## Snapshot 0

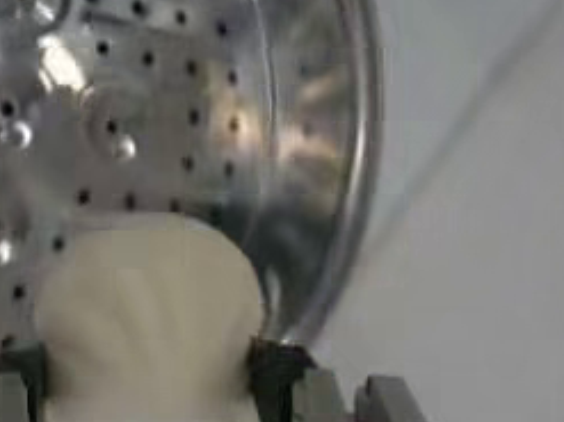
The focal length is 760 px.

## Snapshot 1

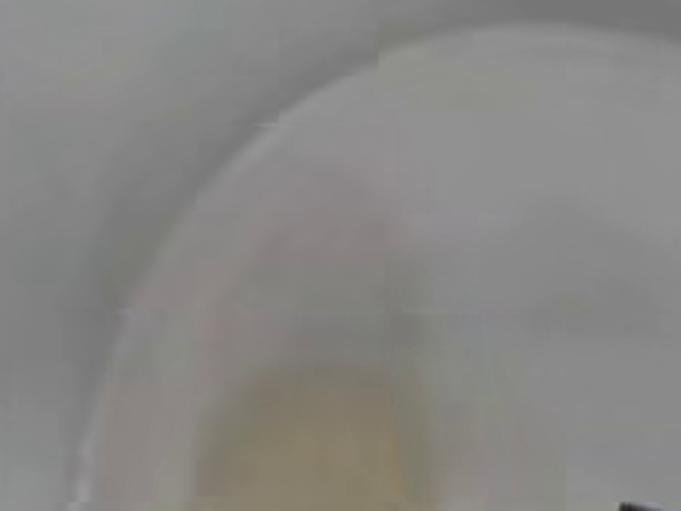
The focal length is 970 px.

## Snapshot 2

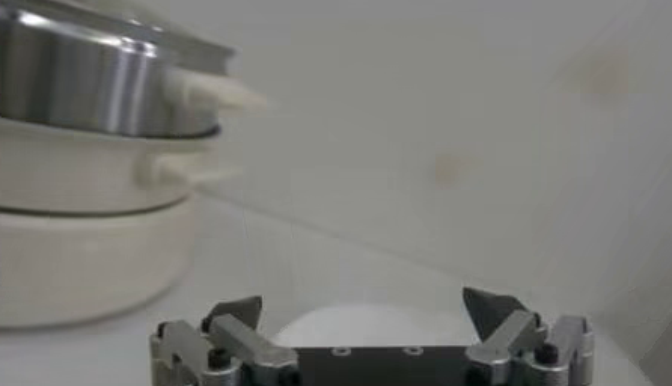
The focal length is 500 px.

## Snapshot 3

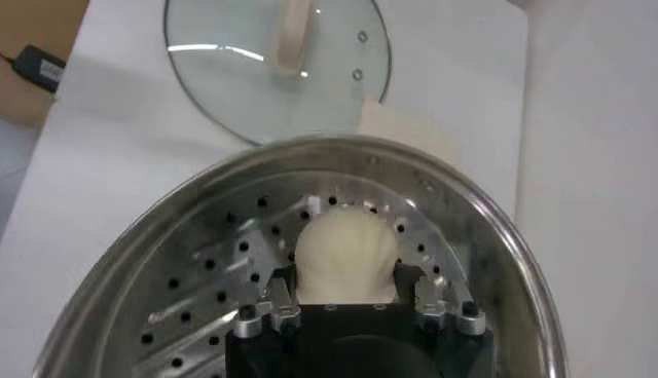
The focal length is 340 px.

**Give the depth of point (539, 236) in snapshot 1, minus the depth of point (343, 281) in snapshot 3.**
12.2cm

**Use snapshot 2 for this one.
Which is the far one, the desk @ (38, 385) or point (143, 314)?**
point (143, 314)

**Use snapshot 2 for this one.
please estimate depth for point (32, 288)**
around 33.5cm

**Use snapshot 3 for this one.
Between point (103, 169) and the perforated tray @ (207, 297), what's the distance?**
around 22.4cm

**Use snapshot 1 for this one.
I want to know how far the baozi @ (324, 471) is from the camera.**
around 33.0cm

